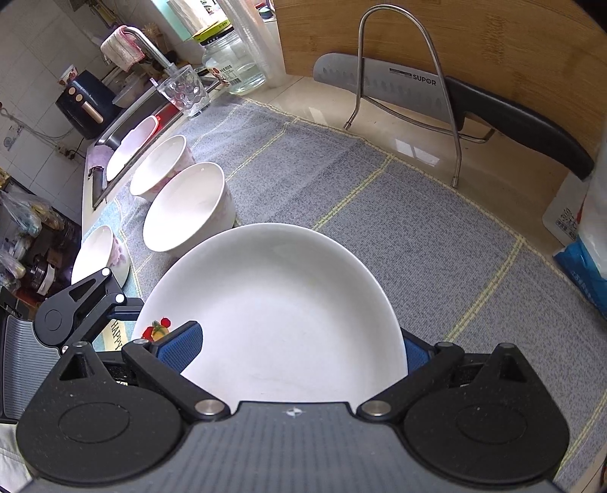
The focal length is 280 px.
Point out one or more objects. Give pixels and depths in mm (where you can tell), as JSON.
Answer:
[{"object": "glass", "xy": [184, 88]}, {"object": "plate", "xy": [273, 303], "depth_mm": 152}, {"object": "jar", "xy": [235, 64], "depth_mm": 399}]

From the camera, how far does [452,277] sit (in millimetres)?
187

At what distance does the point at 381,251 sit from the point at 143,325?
18.0 centimetres

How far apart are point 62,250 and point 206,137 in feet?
6.49

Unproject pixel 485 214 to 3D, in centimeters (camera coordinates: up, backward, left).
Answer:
(3.7, -19.4, -15.8)

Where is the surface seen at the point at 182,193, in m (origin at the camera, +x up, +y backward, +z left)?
(0.076, -0.305, 0.129)

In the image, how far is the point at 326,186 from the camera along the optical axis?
27.0 cm

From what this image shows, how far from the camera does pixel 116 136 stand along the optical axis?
920 mm

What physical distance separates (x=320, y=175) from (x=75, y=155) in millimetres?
1995

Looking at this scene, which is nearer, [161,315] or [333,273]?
[333,273]

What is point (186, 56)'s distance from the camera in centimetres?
77.3

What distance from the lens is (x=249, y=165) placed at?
33.6 centimetres

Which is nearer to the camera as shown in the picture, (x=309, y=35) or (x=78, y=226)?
(x=309, y=35)

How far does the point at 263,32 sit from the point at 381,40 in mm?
257

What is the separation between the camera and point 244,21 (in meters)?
0.31

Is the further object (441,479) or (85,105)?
(85,105)

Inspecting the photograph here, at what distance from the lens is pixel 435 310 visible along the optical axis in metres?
0.18

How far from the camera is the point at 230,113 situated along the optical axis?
0.43 meters
